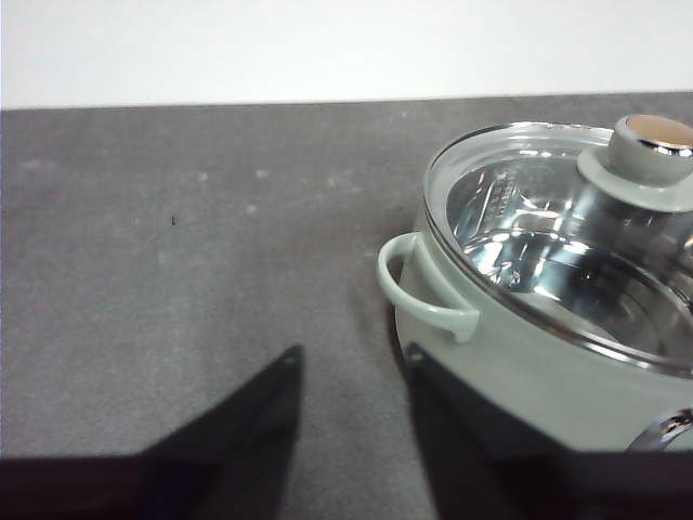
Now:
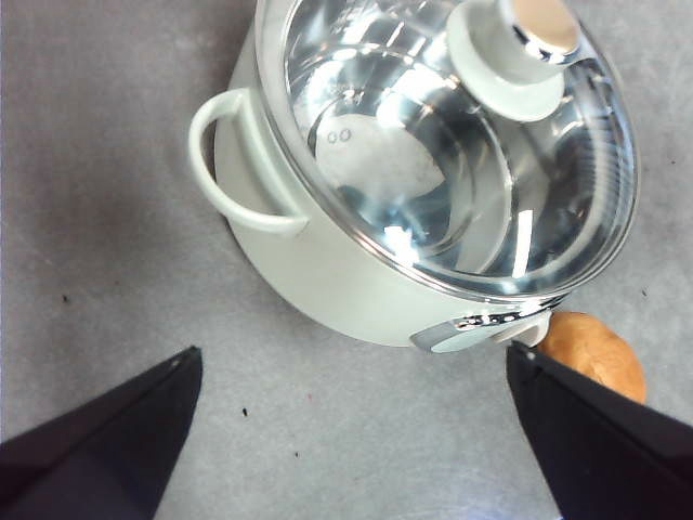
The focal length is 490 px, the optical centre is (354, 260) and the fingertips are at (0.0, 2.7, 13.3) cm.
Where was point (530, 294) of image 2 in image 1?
out of view
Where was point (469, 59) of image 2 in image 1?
[611, 181]
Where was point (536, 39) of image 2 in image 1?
[663, 143]
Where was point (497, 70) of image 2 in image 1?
[638, 181]
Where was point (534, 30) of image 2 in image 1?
[659, 139]
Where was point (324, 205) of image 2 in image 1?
[495, 294]
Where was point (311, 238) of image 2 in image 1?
[485, 337]
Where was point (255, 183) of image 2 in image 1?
[428, 301]
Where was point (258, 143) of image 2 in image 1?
[430, 264]
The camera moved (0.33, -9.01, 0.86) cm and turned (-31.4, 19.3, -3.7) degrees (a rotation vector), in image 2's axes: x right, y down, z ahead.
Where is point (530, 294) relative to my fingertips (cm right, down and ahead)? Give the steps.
Match in image 1: out of view, so can't triangulate
Estimated depth ≈ 24.8 cm
Right of the camera = (x − centre x) × depth / focal length = (530 − 354) × 24.8 / 490 = 8.9 cm
Down from the camera = (y − centre y) × depth / focal length = (294 − 260) × 24.8 / 490 = 1.7 cm
Offset = (right, down, depth) − fingertips = (8.9, 1.7, 24.8) − (0.0, 2.7, 13.3) = (8.9, -1.0, 11.5) cm
Would closing now pinch that exact spot? no
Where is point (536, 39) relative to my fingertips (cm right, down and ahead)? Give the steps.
Match in image 1: (663, 143)
Lens distortion: small
Corrected for the turn = (663, 143) rotated by (31.4, -19.3, 3.7) degrees = (538, -149)
Disparity in y = -149 − 39 = -188 px
Pixels from centre = -149 − 260 = -409 px
Depth = (focal length × move down − pixels from centre × move ahead) / disparity = (490 × (-9.01) − (-409) × 0.86) / (-188) = (-4414.9 − (-351.74)) / (-188) = -4063.16 / (-188) = 21.6 cm
Right of the camera = (x − centre x) × depth / focal length = (536 − 354) × 21.6 / 490 = 8.0 cm
Down from the camera = (y − centre y) × depth / focal length = (39 − 260) × 21.6 / 490 = -9.7 cm
Offset = (right, down, depth) − fingertips = (8.0, -9.7, 21.6) − (0.0, 2.7, 13.3) = (8.0, -12.4, 8.3) cm
Would closing now pinch that exact spot? no
